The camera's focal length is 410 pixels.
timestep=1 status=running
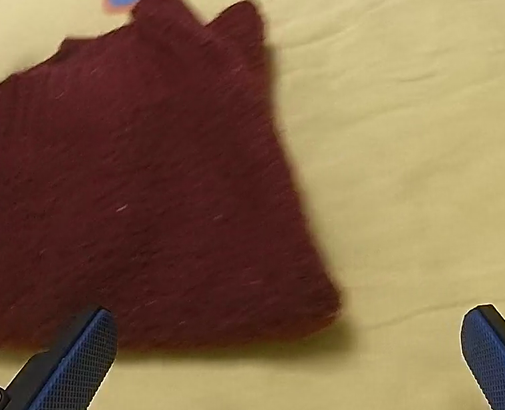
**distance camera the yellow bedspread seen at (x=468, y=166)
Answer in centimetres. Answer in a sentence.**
In camera coordinates, the yellow bedspread seen at (x=468, y=166) has a depth of 19.9 cm.

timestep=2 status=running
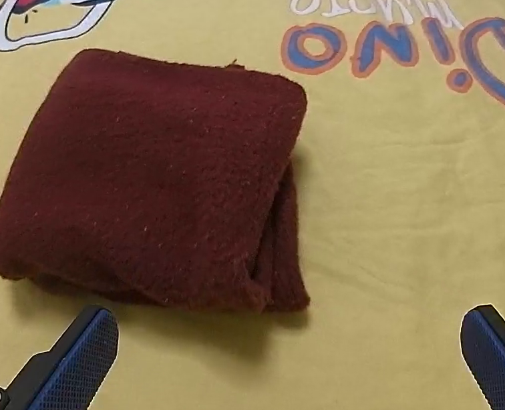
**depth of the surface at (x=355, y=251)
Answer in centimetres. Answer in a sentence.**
From the lens, the surface at (x=355, y=251) is about 32.3 cm away.

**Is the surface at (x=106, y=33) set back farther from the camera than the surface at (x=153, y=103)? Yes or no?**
yes

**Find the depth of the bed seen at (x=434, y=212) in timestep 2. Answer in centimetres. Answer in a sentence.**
The distance between the lens and the bed seen at (x=434, y=212) in timestep 2 is 33.7 cm.

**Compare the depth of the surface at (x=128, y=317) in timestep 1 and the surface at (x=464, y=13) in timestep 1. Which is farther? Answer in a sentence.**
Comparing how far the surface at (x=128, y=317) in timestep 1 and the surface at (x=464, y=13) in timestep 1 are from the camera, the farther is the surface at (x=464, y=13) in timestep 1.

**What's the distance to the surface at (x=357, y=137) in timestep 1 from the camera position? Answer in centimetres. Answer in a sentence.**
Measured from the camera, the surface at (x=357, y=137) in timestep 1 is 22.1 cm away.

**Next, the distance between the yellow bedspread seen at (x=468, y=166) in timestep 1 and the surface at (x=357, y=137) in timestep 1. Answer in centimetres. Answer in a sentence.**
A straight line from the yellow bedspread seen at (x=468, y=166) in timestep 1 to the surface at (x=357, y=137) in timestep 1 would be 6.4 cm long.

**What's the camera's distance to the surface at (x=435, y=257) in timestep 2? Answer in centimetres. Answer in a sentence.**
Seen from the camera, the surface at (x=435, y=257) in timestep 2 lies at a depth of 31.4 cm.

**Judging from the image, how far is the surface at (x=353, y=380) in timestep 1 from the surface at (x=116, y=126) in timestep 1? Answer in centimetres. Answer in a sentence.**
The straight-line distance between the surface at (x=353, y=380) in timestep 1 and the surface at (x=116, y=126) in timestep 1 is 19.9 cm.

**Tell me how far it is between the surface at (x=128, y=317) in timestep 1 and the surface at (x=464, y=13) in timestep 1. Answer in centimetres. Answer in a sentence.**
From the surface at (x=128, y=317) in timestep 1 to the surface at (x=464, y=13) in timestep 1 it is 29.6 cm.

